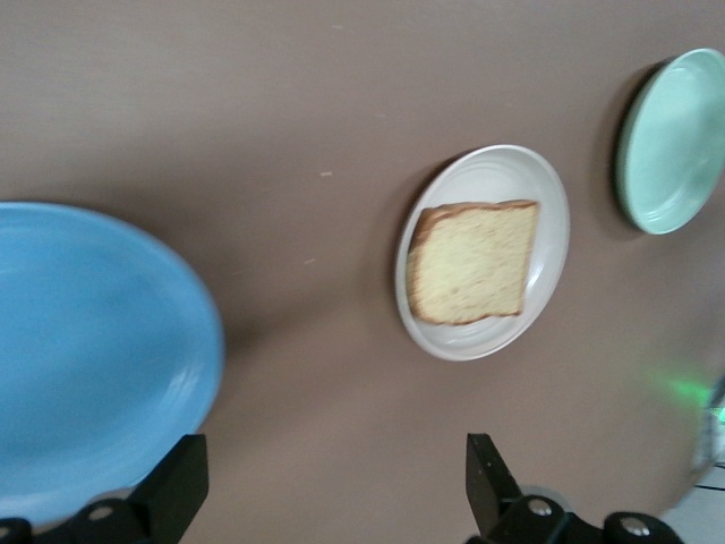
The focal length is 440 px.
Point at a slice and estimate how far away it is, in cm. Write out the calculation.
Location: (469, 255)
Opposite edges: (472, 203), (472, 321)
Size in the image = 321 − 203 = 118 px
True size ≈ 11.1 cm
Distance = focal length × true size / size in the image = 440 × 11.1 / 118 = 41.4 cm
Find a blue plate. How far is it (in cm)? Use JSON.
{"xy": [671, 153], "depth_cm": 51.3}
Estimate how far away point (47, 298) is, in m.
0.256
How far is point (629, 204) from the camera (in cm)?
47.8
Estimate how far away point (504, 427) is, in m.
0.525
